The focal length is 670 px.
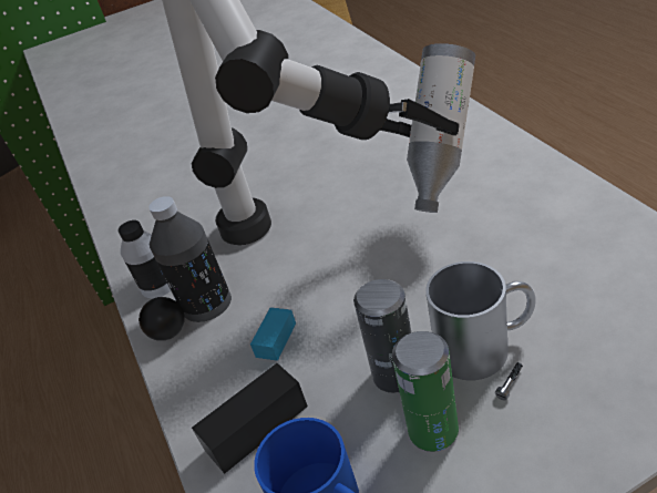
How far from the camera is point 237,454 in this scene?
0.718 meters

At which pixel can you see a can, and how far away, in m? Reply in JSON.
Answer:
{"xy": [427, 390], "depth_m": 0.615}

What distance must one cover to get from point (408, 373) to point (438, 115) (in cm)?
33.3

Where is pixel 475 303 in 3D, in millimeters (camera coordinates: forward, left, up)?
(773, -171, -66)

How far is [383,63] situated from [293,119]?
0.245 metres

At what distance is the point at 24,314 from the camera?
2406 millimetres

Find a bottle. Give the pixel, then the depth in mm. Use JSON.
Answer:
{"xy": [450, 103], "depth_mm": 827}

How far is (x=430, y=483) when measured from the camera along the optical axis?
0.659 metres

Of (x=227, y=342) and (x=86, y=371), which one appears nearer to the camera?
(x=227, y=342)

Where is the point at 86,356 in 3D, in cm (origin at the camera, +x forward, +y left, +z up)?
(218.2, 76.6, -34.9)

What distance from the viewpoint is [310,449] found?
0.682 metres

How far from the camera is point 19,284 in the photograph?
2.546m

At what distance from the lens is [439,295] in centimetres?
75.3

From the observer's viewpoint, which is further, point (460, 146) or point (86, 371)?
point (86, 371)

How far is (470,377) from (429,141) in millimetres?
292

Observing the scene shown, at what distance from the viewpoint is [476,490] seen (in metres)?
0.643

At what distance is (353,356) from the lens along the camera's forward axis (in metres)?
0.804

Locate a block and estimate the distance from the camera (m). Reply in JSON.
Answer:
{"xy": [249, 417], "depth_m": 0.711}

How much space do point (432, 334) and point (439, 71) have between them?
0.362 m

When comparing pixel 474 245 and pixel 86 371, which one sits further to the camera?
pixel 86 371
